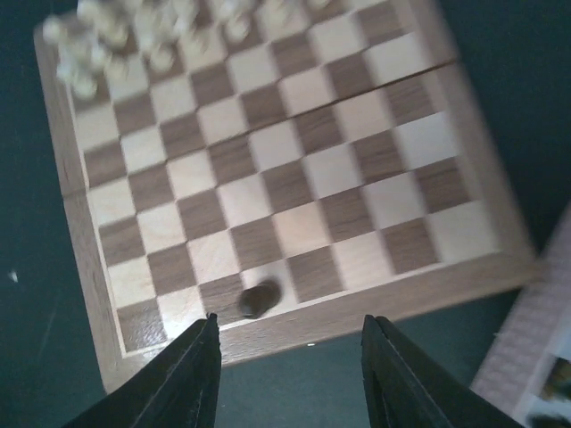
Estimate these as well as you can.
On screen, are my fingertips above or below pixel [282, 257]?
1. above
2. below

2.

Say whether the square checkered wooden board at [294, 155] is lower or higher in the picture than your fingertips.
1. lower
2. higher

2.

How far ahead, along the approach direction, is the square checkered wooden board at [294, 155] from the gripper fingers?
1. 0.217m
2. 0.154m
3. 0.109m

2.

